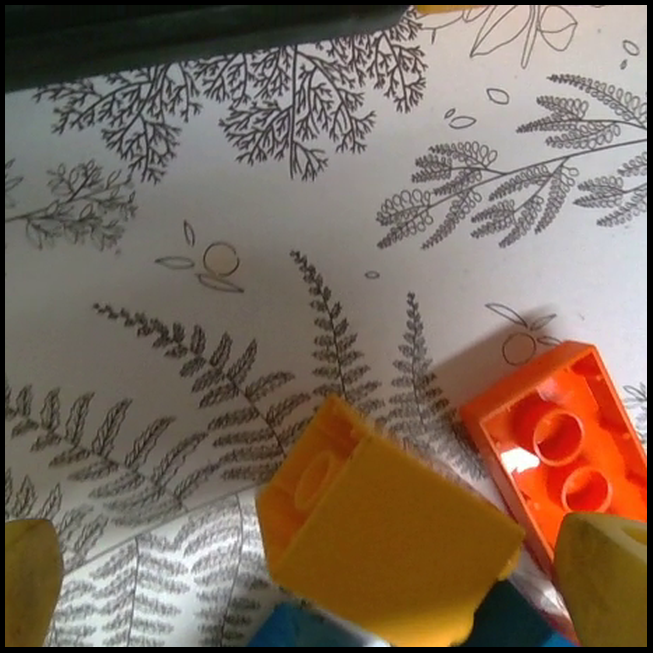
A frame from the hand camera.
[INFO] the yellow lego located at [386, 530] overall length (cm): 4.8
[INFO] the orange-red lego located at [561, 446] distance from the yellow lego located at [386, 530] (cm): 5.4
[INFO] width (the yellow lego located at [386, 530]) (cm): 3.2
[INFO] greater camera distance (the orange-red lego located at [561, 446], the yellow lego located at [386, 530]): orange-red lego
